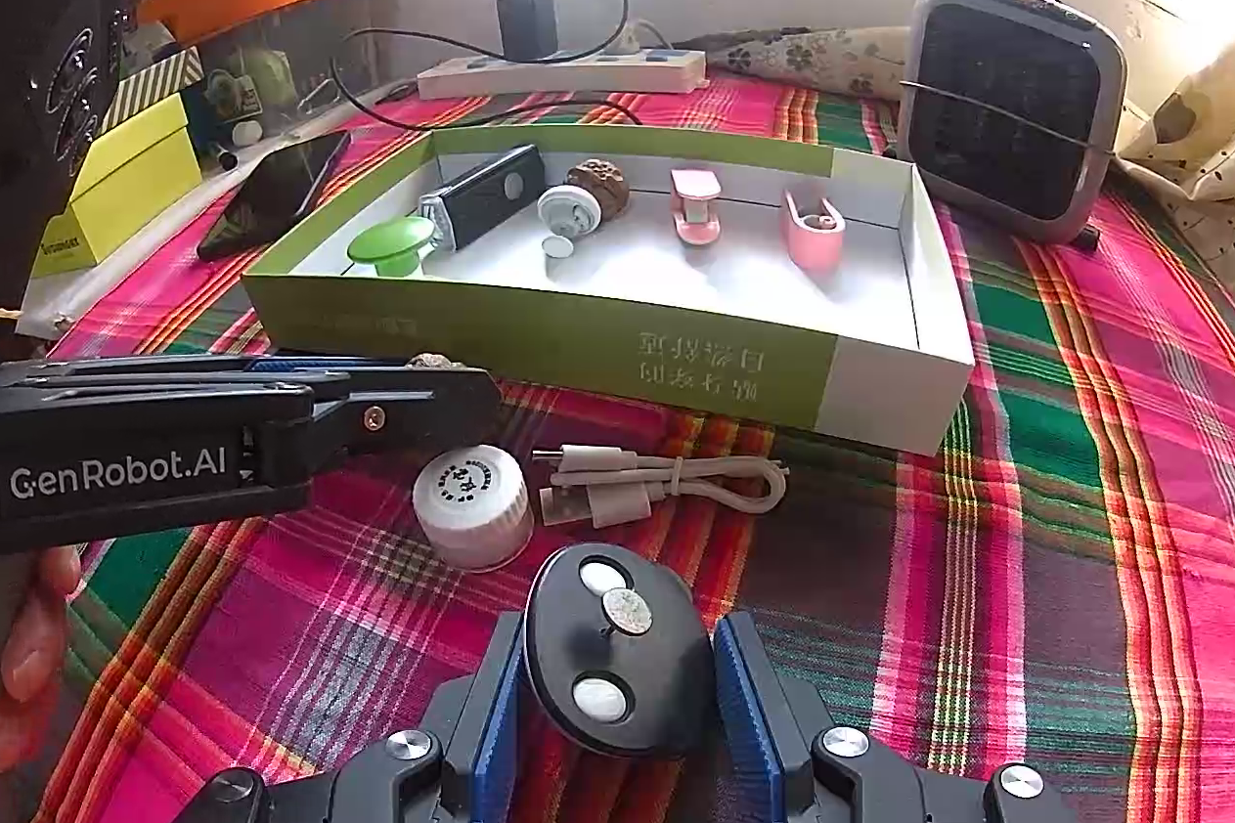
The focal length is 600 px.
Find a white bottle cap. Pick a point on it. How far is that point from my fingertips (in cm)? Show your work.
Where the fingertips would meet: pixel (624, 644), depth ≈ 12.9 cm
White bottle cap: pixel (472, 503), depth ≈ 13.3 cm
Ahead = object depth - fingertip depth = 13.3 - 12.9 = 0.4 cm
Right of the fingertips ≈ -3.4 cm
Down from the fingertips ≈ -3.1 cm
Distance = √(ahead² + right² + down²) = √(0.4² + (-3.4)² + (-3.1)²) = 4.6 cm
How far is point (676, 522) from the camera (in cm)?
14.9
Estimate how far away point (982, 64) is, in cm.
20.1
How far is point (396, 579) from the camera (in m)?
0.14
